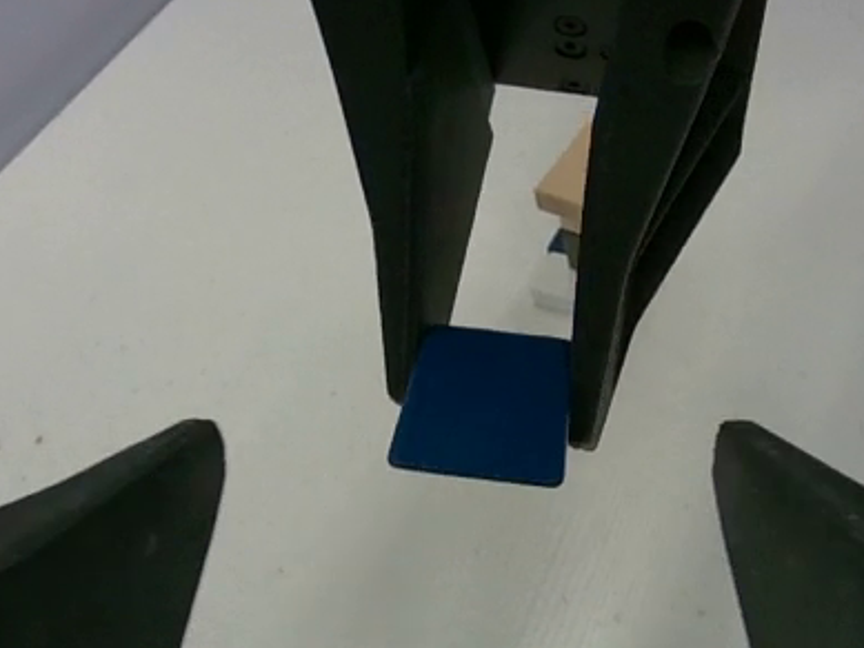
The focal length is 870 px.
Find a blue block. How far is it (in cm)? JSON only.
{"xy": [485, 402], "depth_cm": 16.0}
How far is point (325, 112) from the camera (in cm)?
64.3
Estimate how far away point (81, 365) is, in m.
0.523
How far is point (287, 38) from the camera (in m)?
0.717
